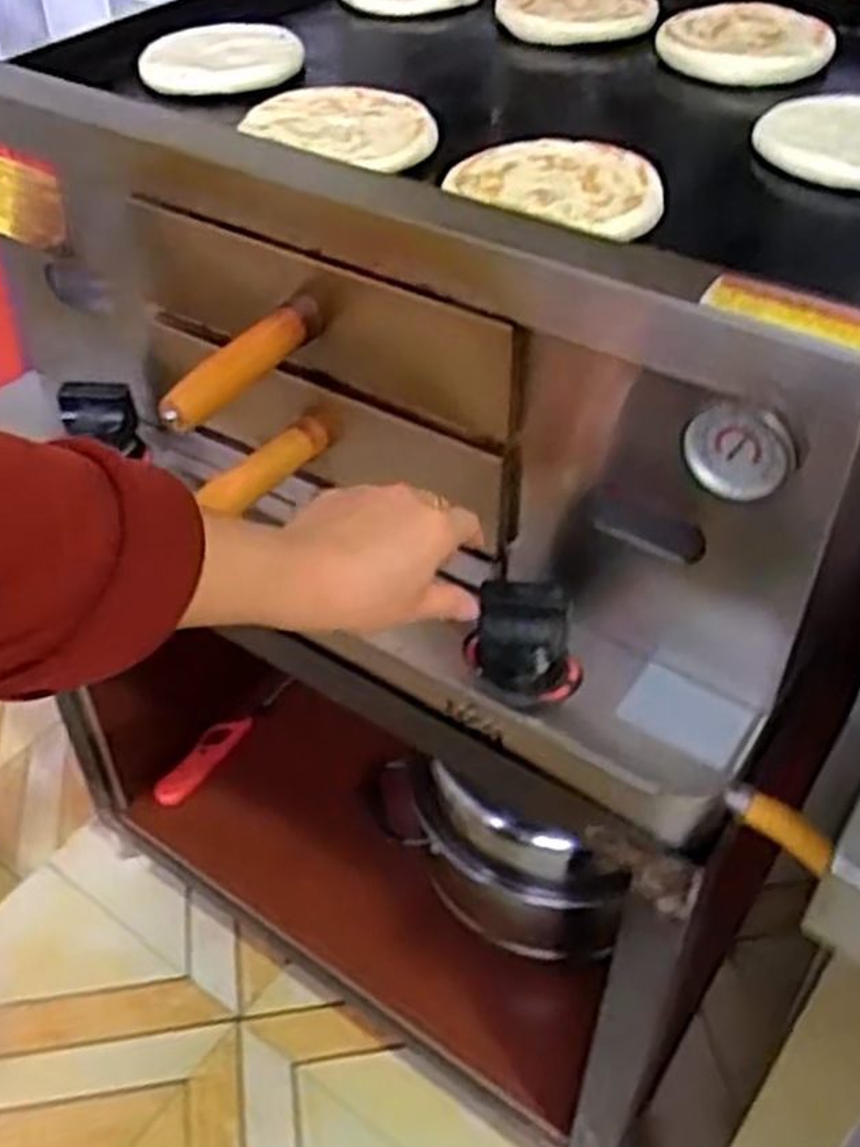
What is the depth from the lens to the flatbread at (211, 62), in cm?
84.3
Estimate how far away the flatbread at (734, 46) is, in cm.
83.4
